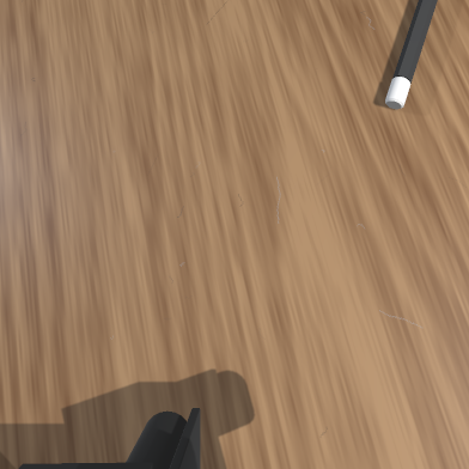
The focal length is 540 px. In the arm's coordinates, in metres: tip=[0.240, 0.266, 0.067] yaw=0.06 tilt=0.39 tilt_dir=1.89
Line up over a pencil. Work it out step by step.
Pencil: at (425, 10)
Spot straight below the gripper: (374, 419)
Error right in the picture ≈ 0.040 m
Error up in the picture ≈ 0.194 m
Picture right, in the arm's axes = (cos(yaw), sin(yaw)) = (cos(0.06), sin(0.06)) = (0.998, 0.060)
Picture up, in the arm's axes = (-sin(yaw), cos(yaw)) = (-0.060, 0.998)
Move = error right × picture right + error up × picture up = 0.040 × (0.998, 0.060) + 0.194 × (-0.060, 0.998) = (0.028, 0.196) m
Goal = tip + move = (0.240, 0.266) + (0.028, 0.196) = (0.268, 0.462) m
Length of the move = √(0.028² + 0.196²) = 0.198 m
Already lined up (within 0.02 m)? 0.198 ≥ 0.02, so no
